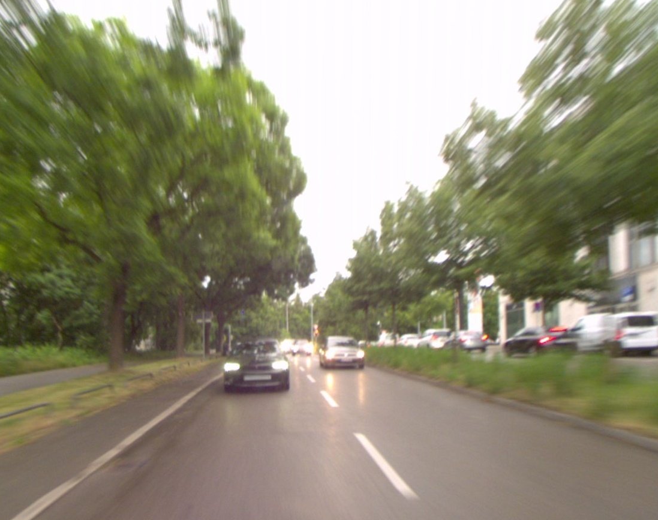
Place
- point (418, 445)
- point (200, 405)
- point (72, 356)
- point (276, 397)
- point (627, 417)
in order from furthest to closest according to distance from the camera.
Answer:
1. point (72, 356)
2. point (276, 397)
3. point (200, 405)
4. point (627, 417)
5. point (418, 445)

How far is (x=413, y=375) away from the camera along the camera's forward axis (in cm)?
1783

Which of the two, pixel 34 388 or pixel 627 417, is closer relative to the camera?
pixel 627 417

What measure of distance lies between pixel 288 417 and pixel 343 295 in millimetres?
32866

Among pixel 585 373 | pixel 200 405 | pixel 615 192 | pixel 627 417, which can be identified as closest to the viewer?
pixel 627 417

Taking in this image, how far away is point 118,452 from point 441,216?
13.2 m

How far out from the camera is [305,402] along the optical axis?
1229cm

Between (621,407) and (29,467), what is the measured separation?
8622 millimetres

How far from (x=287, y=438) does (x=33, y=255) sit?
1673 centimetres

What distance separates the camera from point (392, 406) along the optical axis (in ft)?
37.7

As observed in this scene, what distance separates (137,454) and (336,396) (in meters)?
6.82

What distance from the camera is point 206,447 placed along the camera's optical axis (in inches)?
301

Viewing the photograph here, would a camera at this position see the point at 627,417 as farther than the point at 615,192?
No

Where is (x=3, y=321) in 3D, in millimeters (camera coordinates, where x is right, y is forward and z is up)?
(-22137, 34606, -4069)

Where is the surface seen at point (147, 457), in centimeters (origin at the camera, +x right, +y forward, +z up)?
(-251, 698, -271)

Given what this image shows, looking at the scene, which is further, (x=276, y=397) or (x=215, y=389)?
(x=215, y=389)

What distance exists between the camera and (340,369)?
22767 millimetres

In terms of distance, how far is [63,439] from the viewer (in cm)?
789

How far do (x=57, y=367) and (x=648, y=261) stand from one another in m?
32.3

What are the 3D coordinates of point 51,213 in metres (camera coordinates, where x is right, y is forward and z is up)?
(-8.13, 15.43, 1.35)

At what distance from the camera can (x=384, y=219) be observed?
89.1 ft

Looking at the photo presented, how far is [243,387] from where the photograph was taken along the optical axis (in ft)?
44.9

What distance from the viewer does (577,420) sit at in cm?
866
